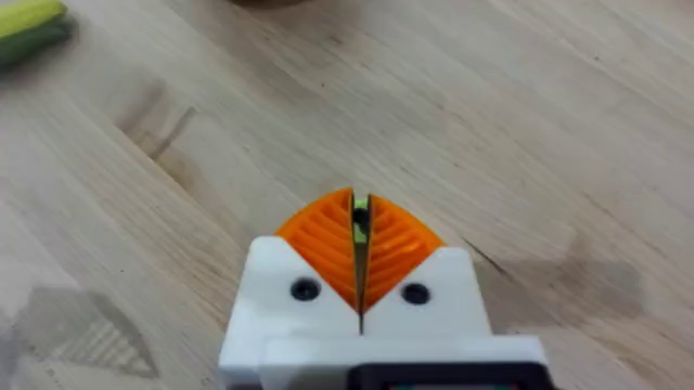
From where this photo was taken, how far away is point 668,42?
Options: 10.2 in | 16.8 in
10.2 in
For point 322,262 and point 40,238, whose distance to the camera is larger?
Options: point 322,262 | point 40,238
point 40,238
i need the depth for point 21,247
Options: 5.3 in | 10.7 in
10.7 in
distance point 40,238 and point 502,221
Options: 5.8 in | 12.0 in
12.0 in
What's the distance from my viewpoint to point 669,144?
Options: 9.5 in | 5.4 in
9.5 in
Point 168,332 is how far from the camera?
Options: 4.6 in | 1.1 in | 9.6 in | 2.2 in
9.6 in
